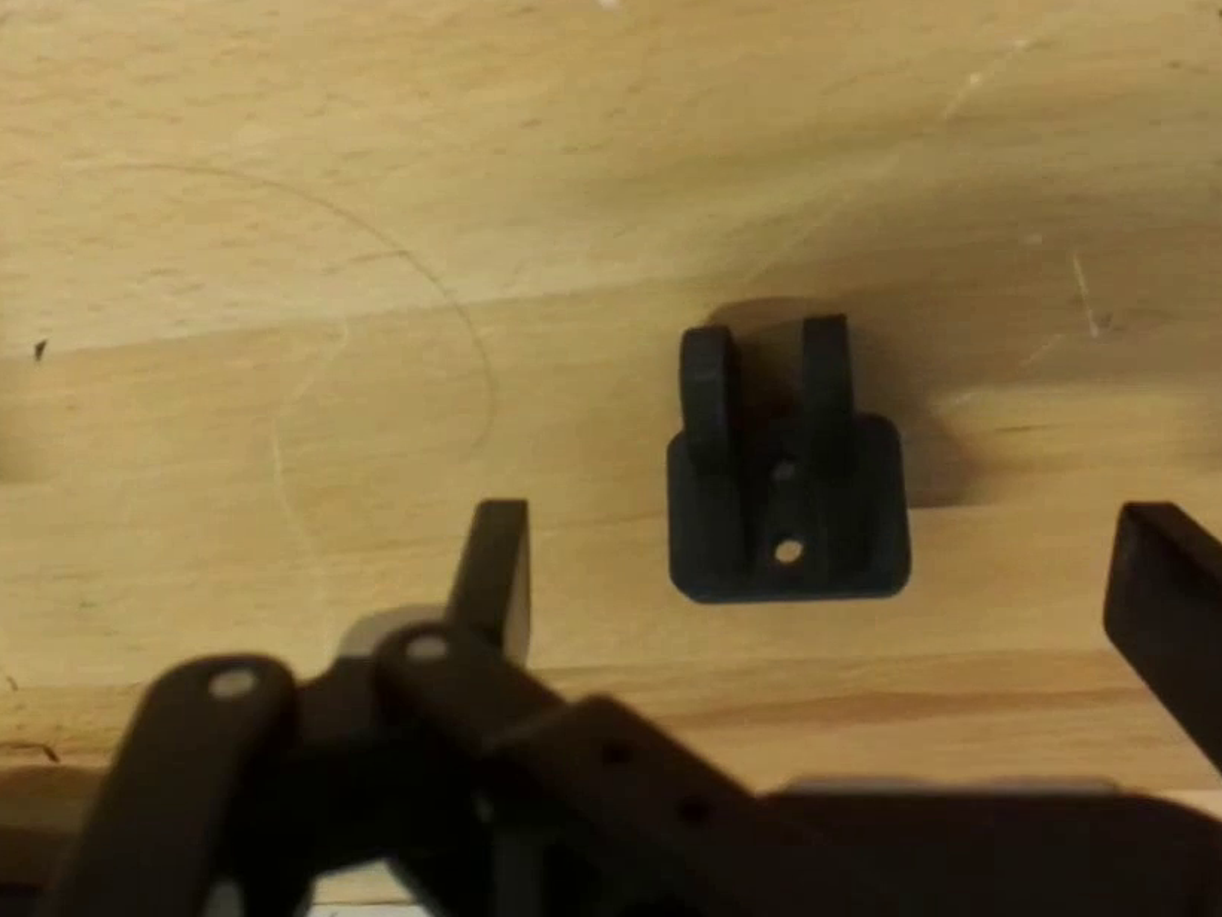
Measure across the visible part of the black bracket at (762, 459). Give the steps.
Real size ≈ 3.9 cm
Edge pixels: (667, 462), (902, 455)
Size in pixels = √((902 − 667)² + (462 − 455)²) = 235 px
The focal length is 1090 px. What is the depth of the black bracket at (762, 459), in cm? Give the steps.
Distance from the camera = focal length × real size ÷ size in pixels = 1090 × 3.9 ÷ 235 = 18.1 cm
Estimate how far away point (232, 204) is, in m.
0.183
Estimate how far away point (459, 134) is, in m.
0.170
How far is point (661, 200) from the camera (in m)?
0.172
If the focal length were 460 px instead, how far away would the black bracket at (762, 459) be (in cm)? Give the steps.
Distance from the camera = focal length × real size ÷ size in pixels = 460 × 3.9 ÷ 235 = 7.6 cm
